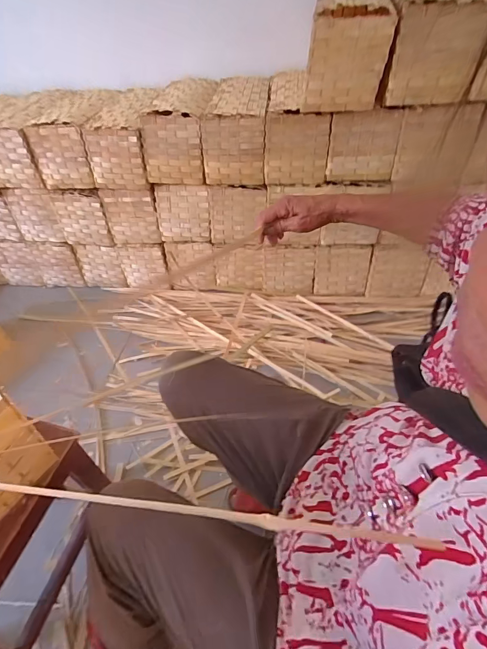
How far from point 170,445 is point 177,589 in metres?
0.572

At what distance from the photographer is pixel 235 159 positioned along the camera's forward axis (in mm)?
1027

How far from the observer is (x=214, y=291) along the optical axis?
1368mm

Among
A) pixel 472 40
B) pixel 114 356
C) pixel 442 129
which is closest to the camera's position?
pixel 472 40

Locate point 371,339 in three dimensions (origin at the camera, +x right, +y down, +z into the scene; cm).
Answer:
(40.7, 4.3, 121.2)

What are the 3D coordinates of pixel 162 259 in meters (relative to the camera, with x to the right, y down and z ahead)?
(-0.304, -0.245, 1.325)

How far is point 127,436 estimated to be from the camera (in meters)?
1.027

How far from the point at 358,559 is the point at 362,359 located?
87.2cm

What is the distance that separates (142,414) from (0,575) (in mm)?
556

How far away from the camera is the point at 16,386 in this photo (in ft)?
3.743

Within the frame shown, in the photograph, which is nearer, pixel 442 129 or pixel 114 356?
pixel 442 129

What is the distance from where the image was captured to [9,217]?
127.1cm

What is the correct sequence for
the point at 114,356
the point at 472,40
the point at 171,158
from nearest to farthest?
the point at 472,40, the point at 171,158, the point at 114,356

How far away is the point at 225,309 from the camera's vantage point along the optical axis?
1.322m

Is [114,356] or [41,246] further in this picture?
[41,246]

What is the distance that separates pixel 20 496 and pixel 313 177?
101.8cm

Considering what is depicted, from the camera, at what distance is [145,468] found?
3.146 ft

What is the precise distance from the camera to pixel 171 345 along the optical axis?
122.8 cm

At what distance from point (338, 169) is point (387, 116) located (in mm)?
176

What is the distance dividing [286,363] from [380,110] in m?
0.734

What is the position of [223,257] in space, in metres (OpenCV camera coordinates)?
(-0.074, -0.247, 1.295)

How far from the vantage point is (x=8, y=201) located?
1.221 metres

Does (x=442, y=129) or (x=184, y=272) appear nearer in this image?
(x=442, y=129)
